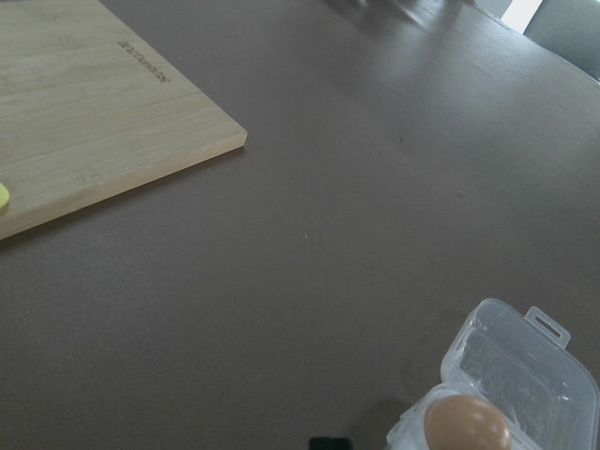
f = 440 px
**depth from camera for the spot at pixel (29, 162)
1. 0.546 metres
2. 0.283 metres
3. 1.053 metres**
2

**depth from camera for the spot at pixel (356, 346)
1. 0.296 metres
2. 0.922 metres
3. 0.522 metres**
1

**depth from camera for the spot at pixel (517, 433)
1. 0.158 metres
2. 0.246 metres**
2

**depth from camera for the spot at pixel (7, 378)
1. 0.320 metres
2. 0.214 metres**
2

